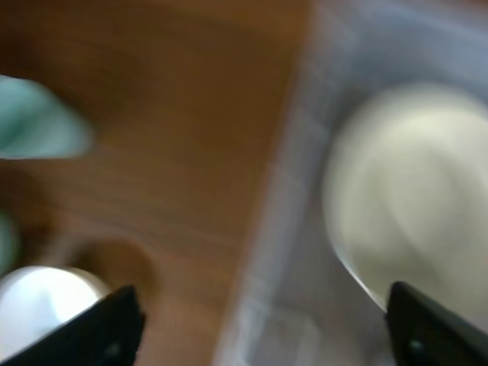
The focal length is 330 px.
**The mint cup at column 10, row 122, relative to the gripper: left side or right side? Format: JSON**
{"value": "left"}

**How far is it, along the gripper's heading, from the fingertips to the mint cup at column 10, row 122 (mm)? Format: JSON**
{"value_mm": 276}

